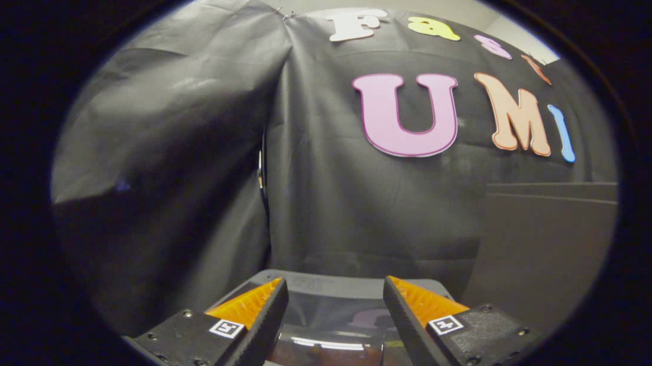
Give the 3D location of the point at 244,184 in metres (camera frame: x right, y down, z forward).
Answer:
(-0.204, 0.001, 0.460)

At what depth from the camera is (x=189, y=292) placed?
0.851 ft

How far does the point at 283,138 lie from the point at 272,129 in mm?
53

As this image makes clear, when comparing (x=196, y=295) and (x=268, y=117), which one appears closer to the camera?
(x=196, y=295)

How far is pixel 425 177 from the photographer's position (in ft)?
1.112

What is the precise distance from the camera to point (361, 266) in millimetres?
372

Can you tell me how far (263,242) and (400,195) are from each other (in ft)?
1.157

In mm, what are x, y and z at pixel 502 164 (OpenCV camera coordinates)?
(377, -62, 288)

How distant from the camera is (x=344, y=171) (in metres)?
0.382

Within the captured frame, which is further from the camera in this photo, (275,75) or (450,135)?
(275,75)

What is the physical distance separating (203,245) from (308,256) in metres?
0.248

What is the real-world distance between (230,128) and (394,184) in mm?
376

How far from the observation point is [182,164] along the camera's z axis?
287mm

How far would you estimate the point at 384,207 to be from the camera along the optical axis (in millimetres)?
359

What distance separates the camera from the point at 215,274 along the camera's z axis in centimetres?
33.8

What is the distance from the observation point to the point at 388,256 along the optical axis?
0.358 meters

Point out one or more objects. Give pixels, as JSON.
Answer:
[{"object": "washing machine", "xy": [335, 336]}, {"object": "pane something reddish-orange", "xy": [335, 359]}]

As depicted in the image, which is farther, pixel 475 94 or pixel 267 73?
pixel 267 73
